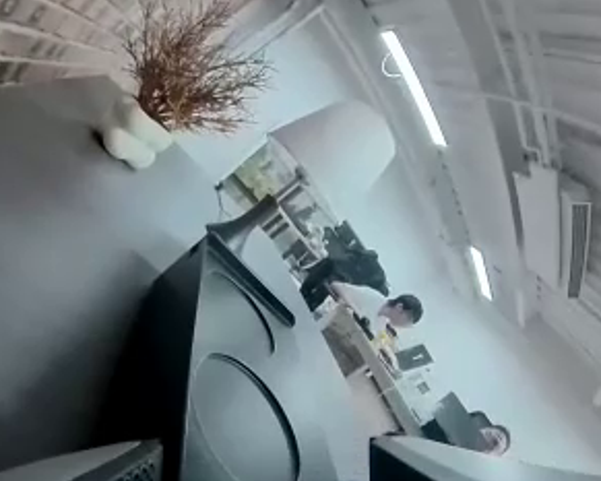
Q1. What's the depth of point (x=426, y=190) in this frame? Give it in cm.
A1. 388

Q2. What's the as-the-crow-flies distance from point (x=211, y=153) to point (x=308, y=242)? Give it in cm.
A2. 154

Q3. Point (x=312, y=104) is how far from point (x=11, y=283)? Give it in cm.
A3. 387

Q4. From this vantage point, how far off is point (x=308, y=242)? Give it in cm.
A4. 341

